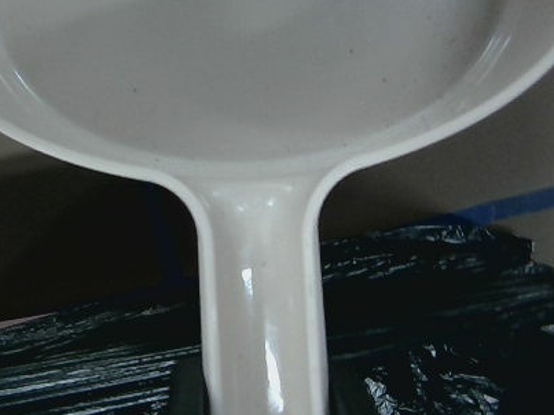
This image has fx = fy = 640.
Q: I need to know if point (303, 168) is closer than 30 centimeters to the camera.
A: yes
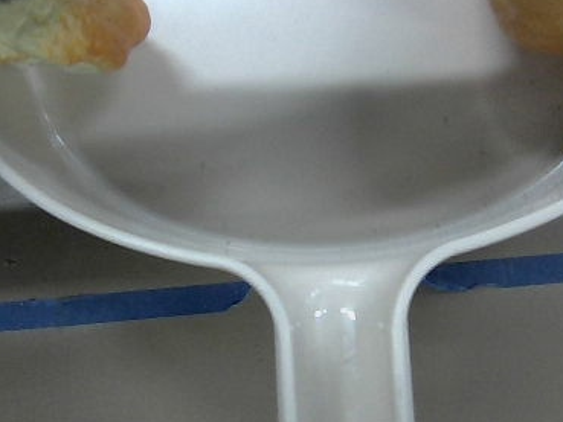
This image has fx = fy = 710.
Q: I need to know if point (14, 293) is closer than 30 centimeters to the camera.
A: yes
